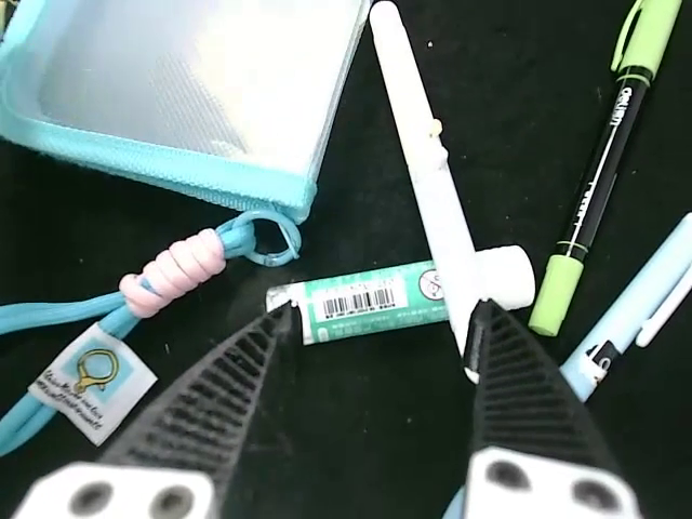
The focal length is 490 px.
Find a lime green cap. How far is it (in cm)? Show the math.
Position in the image: (563, 273)
Endpoints: (542, 335), (568, 257)
Size in the image = √((568 − 542)² + (335 − 257)²) = 82 px
Actual size ≈ 2.5 cm
Distance = focal length × actual size / size in the image = 490 × 2.5 / 82 = 14.9 cm
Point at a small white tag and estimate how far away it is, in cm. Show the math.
Position in the image: (94, 383)
Endpoints: (66, 415), (125, 344)
Size in the image = √((125 − 66)² + (415 − 344)²) = 92 px
Actual size ≈ 2.8 cm
Distance = focal length × actual size / size in the image = 490 × 2.8 / 92 = 14.9 cm
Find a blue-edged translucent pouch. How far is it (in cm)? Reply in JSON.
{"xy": [205, 100], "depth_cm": 17.8}
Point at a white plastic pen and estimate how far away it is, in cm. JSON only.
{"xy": [446, 226], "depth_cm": 14.2}
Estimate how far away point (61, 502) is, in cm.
7.3
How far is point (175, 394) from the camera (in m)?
0.10
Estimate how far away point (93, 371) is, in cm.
15.7
